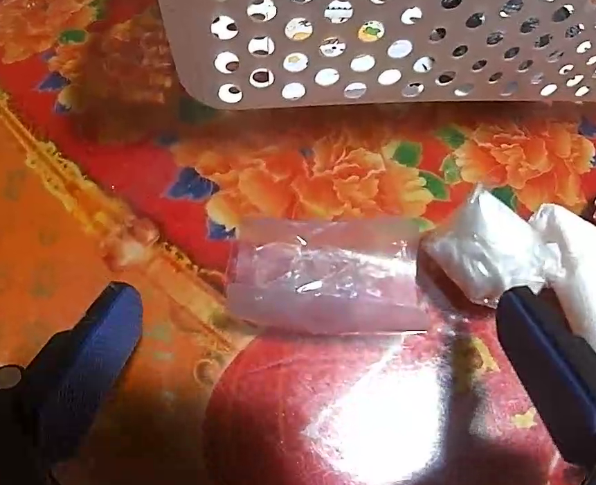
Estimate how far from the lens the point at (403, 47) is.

That's 13cm.

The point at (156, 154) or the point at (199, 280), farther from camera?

My answer is the point at (156, 154).

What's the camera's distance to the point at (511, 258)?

Around 12cm.

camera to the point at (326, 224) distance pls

About 14cm.

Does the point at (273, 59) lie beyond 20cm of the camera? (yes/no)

No

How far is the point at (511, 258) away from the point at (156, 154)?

Looks like 13cm.

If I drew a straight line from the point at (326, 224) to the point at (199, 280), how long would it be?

Roughly 5cm.

